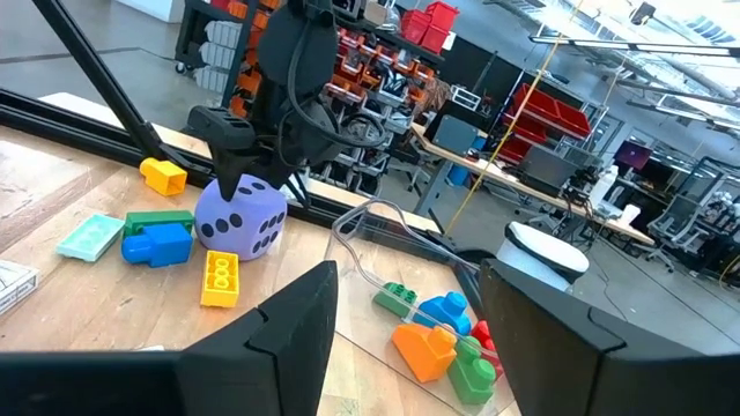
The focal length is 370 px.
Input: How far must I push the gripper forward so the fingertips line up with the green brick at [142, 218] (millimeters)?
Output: 261mm
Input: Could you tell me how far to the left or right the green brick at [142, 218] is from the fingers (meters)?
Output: left: 0.251m
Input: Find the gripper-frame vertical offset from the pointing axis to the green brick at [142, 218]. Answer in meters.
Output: down: 0.089m
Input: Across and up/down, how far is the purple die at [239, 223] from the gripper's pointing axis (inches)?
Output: left: 6.2in; down: 4.1in
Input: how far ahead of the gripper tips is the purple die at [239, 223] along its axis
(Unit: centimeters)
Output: 28.6cm
